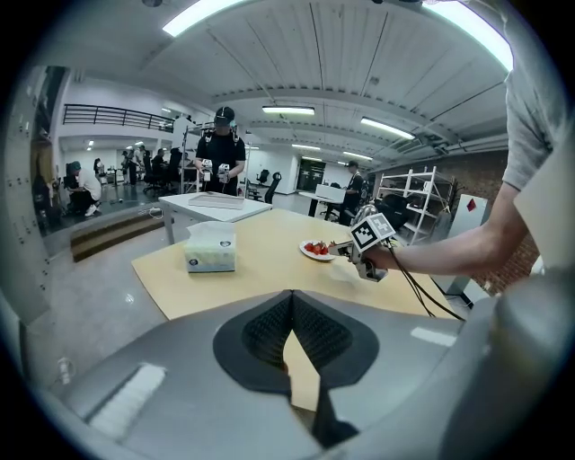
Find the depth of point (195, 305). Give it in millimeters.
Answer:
221 mm
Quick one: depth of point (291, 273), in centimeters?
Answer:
38.9 cm
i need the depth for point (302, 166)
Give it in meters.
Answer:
4.816 m
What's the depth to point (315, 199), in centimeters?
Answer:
248.4 cm
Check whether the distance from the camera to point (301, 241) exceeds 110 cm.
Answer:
no
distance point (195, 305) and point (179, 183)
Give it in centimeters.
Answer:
394.3 cm
